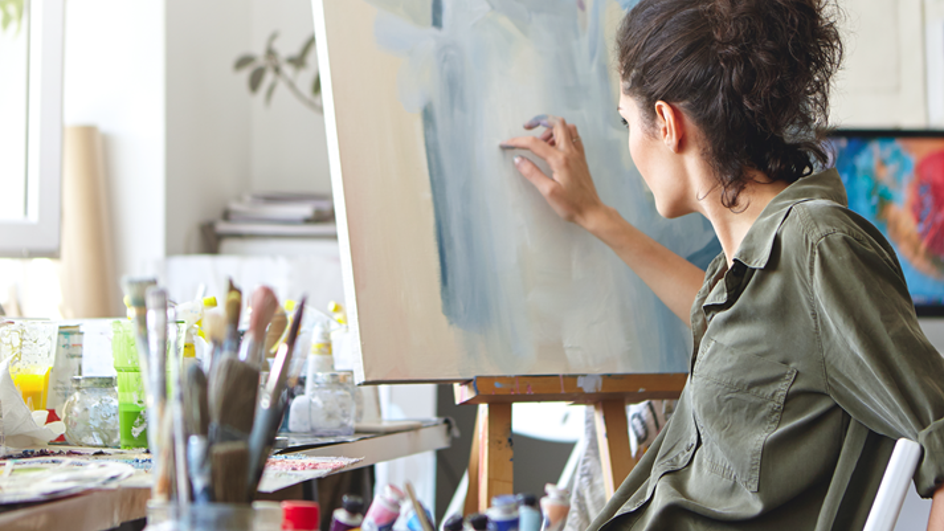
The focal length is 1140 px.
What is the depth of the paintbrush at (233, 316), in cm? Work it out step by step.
Edges: (231, 278), (228, 349)
Real size parallel to the image plane ≈ 4.9 cm
Apparent size = √((231 − 228)² + (349 − 278)²) = 71 px
Distance = focal length × real size / apparent size = 1140 × 4.9 / 71 = 78.7 cm
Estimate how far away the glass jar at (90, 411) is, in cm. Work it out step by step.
Edges: (90, 375), (90, 446)
Real size parallel to the image plane ≈ 8.2 cm
Apparent size = 446 − 375 = 71 px
Distance = focal length × real size / apparent size = 1140 × 8.2 / 71 = 131.7 cm
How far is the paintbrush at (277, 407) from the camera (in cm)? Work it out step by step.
Edges: (306, 299), (246, 496)
Real size parallel to the image plane ≈ 13.6 cm
Apparent size = √((306 − 246)² + (496 − 299)²) = 206 px
Distance = focal length × real size / apparent size = 1140 × 13.6 / 206 = 75.3 cm
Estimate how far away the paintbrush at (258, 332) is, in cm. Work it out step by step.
Edges: (269, 287), (251, 366)
Real size parallel to the image plane ≈ 5.7 cm
Apparent size = √((269 − 251)² + (366 − 287)²) = 81 px
Distance = focal length × real size / apparent size = 1140 × 5.7 / 81 = 80.2 cm
